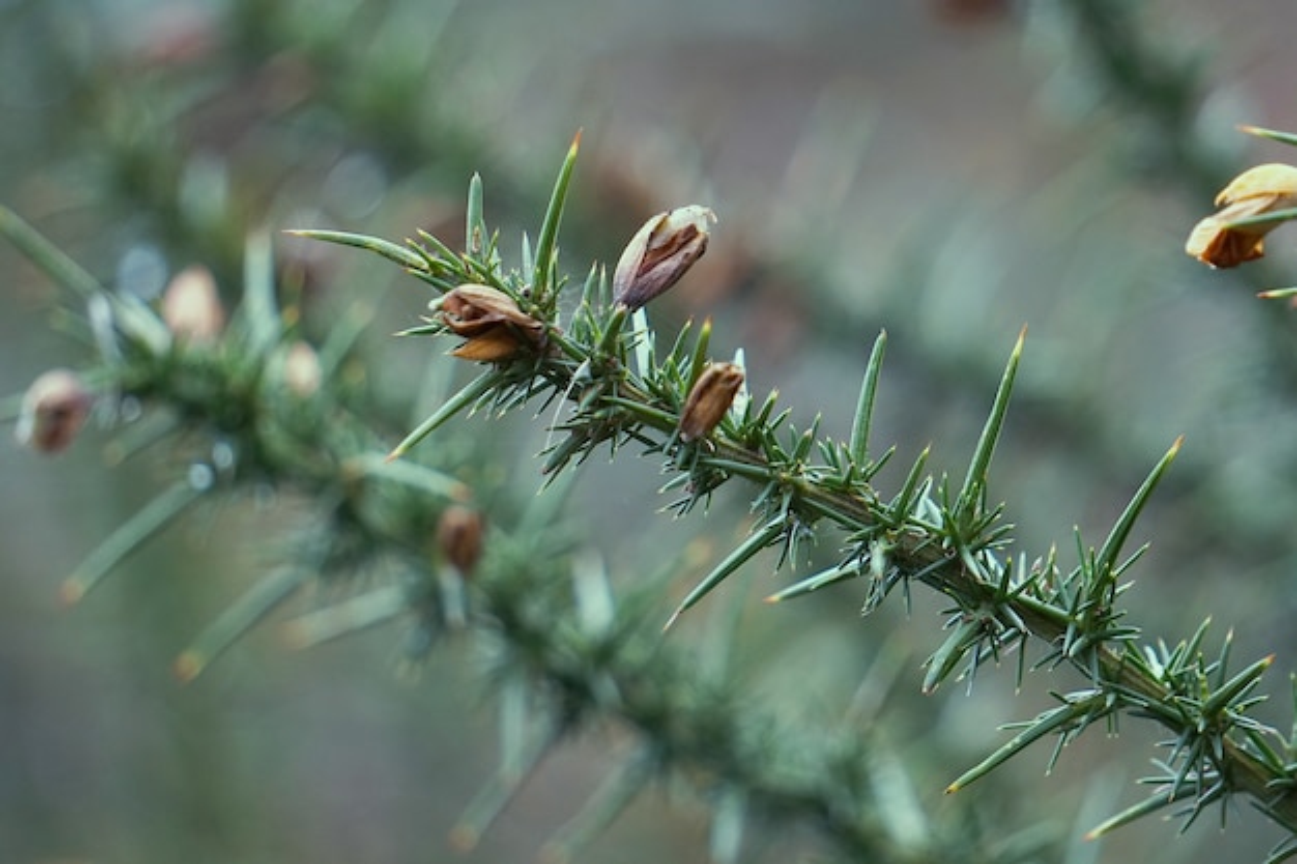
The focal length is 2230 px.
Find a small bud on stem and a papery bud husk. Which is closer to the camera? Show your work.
Small bud on stem: pixel (52, 411), depth ≈ 27.6 cm
Papery bud husk: pixel (661, 253), depth ≈ 22.1 cm
Compare the depths: 22.1 < 27.6
Answer: papery bud husk
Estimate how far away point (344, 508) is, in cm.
30.0
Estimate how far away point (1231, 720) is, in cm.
21.8
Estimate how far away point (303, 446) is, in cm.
29.8
